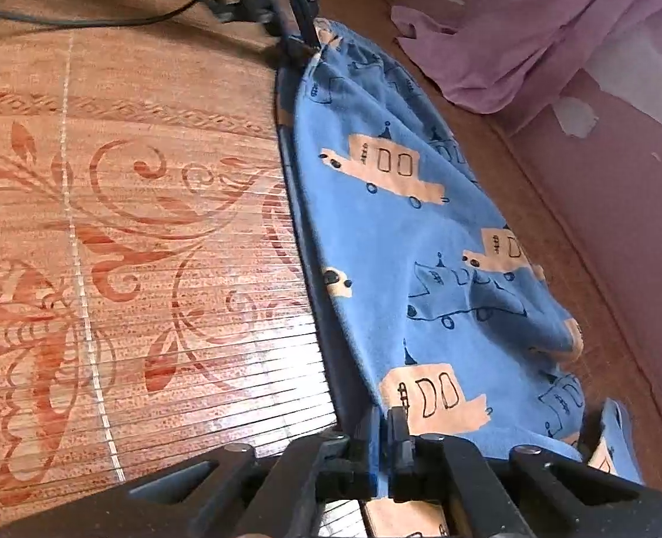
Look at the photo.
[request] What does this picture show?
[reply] A gripper is at a blue cloth printed with cars, which lies on a brown slatted mat with a floral pattern, near a pink cloth.
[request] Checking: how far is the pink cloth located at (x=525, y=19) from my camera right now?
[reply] Approx. 51.8 cm
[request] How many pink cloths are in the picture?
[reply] One
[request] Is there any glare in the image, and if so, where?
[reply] Yes, on the slatted mat
